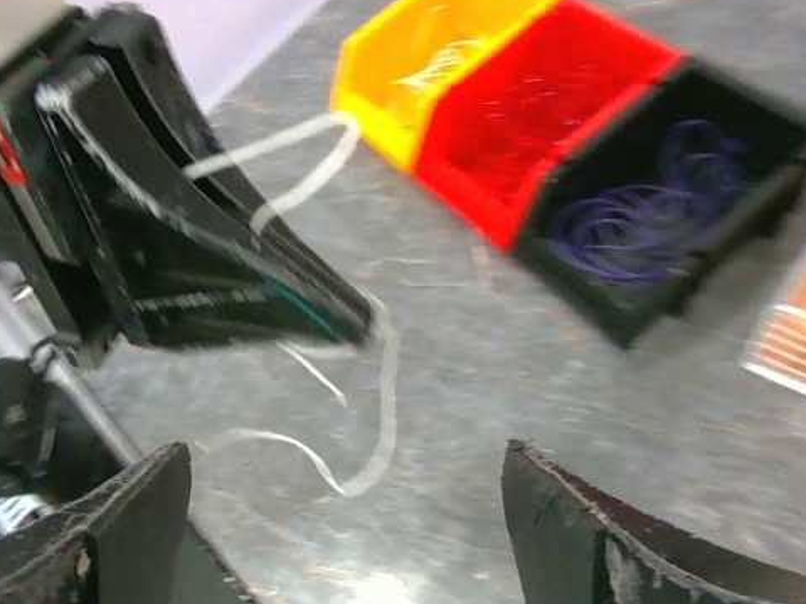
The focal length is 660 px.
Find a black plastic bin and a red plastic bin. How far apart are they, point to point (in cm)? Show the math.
Black plastic bin: pixel (781, 137), depth ≈ 42.7 cm
Red plastic bin: pixel (503, 127), depth ≈ 55.8 cm
Offset across the image ≈ 16.3 cm
Depth offset = 55.8 − 42.7 = 13.1 cm
Total distance = √(offset across the image² + depth offset²) = √(16.3² + 13.1²) = 20.9 cm
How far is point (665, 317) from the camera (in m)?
0.47
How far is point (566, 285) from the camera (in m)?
0.46
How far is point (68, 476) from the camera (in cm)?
51.5
